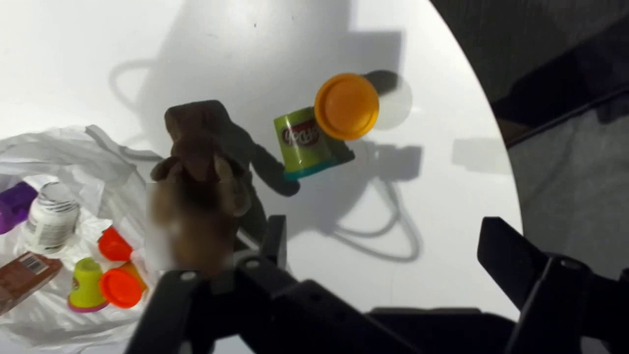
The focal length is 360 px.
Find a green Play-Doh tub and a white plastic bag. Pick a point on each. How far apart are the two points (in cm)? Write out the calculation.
Green Play-Doh tub: at (302, 142), depth: about 31.3 cm
White plastic bag: at (53, 142), depth: about 35.8 cm
Difference across the image: about 24.9 cm
Depth difference = 35.8 - 31.3 = 4.5 cm
Straight-line distance = sqrt(difference across the image^2 + depth difference^2) = sqrt(24.9^2 + 4.5^2) = 25.3 cm
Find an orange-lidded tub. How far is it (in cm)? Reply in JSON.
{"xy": [346, 106], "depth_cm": 28.4}
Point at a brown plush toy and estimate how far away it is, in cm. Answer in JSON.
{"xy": [196, 142], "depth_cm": 32.8}
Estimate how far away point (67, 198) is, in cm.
41.5
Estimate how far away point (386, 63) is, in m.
0.32
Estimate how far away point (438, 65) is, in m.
0.31
